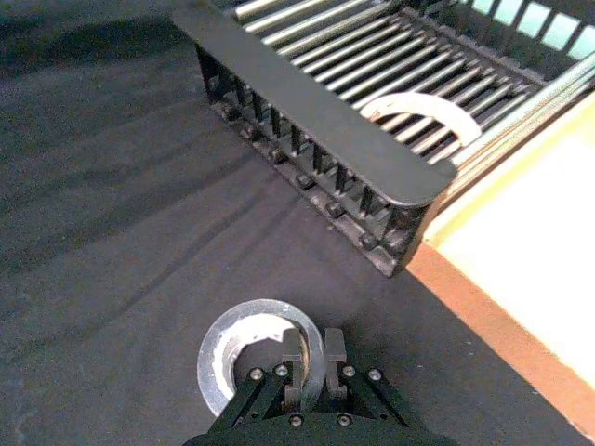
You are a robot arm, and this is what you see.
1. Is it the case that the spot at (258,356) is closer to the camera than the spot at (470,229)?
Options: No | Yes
Yes
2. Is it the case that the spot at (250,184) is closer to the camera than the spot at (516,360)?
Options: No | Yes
No
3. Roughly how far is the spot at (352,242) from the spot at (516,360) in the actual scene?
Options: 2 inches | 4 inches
4 inches
